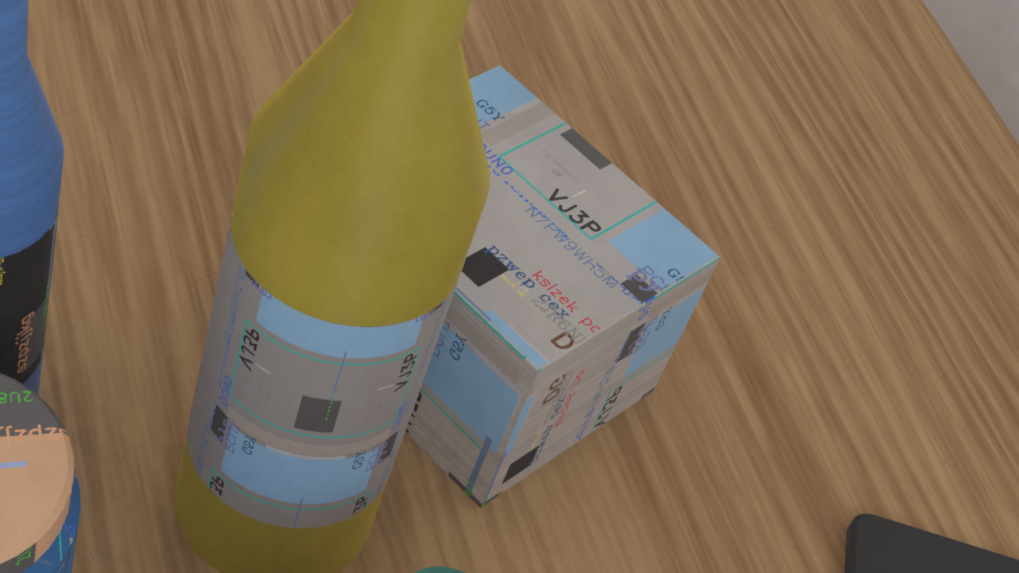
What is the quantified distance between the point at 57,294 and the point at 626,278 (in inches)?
9.13

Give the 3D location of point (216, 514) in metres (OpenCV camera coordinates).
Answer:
(-0.105, 0.081, 0.626)

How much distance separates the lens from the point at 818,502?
74.4cm

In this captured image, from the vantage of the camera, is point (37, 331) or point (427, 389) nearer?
point (37, 331)

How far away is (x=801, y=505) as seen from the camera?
0.741 meters

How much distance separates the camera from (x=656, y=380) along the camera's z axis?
2.473 ft

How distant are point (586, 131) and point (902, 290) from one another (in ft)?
0.566

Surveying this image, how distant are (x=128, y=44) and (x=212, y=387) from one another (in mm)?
287

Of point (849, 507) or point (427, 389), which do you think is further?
point (849, 507)

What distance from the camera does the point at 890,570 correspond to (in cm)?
71.9

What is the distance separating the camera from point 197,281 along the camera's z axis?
2.420ft

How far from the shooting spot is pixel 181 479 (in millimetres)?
643

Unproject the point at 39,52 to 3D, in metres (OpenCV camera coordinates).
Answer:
(-0.216, -0.107, 0.806)

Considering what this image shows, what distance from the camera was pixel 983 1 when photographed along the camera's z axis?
1.107m

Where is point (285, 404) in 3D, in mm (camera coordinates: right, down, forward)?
(-73, 38, 570)

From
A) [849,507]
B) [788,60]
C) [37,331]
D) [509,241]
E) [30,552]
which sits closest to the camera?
[30,552]

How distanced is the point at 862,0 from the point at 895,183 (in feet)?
0.509

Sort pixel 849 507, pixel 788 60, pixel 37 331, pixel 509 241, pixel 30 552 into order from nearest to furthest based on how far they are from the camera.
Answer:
1. pixel 30 552
2. pixel 37 331
3. pixel 509 241
4. pixel 849 507
5. pixel 788 60

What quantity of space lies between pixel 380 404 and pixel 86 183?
0.799 feet

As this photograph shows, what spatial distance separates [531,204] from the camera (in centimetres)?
69.2

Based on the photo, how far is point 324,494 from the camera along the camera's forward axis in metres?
0.607

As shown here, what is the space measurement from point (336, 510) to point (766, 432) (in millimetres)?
227
